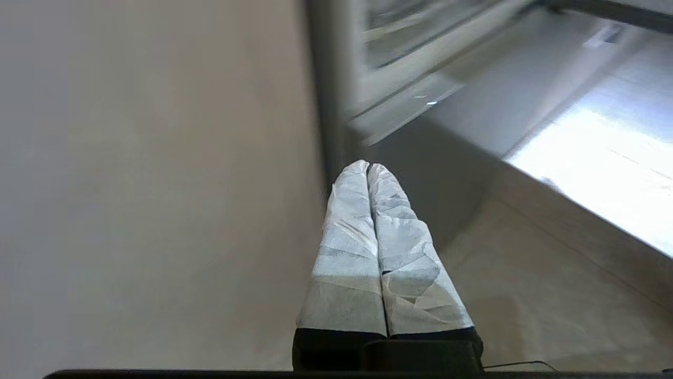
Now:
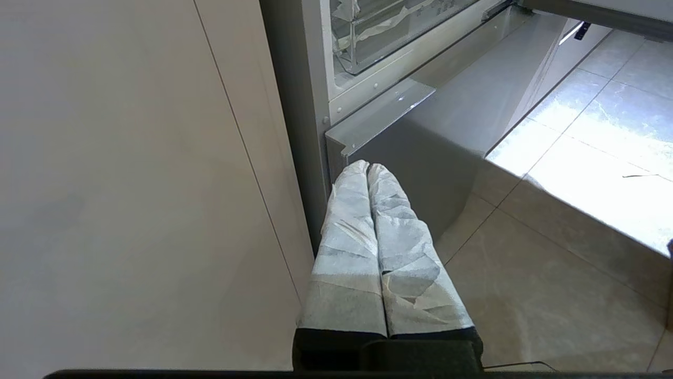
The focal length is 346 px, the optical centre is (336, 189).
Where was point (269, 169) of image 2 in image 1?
[294, 155]
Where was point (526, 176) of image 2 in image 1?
[546, 180]
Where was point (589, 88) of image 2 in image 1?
[614, 92]
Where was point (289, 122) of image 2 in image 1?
[315, 112]
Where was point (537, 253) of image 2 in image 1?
[553, 258]
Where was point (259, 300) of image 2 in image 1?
[275, 285]
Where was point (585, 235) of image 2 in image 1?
[605, 242]
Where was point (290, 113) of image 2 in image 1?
[316, 102]
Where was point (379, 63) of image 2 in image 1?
[404, 58]
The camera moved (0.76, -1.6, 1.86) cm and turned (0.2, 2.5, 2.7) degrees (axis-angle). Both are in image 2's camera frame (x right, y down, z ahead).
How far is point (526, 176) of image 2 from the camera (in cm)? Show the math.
Same point in image 1: (546, 180)
Lens distortion: small
Corrected for the turn = (546, 180) rotated by (-0.2, -2.5, -2.7) degrees = (525, 172)
Parallax in y = 172 - 176 = -4 px, too small to triangulate
Depth: about 141.2 cm
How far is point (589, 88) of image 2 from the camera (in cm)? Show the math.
Same point in image 1: (614, 92)
Lens distortion: small
Corrected for the turn = (614, 92) rotated by (-0.2, -2.5, -2.7) degrees = (585, 84)
Parallax in x = 585 - 589 = -4 px, too small to triangulate
Depth: about 175.1 cm
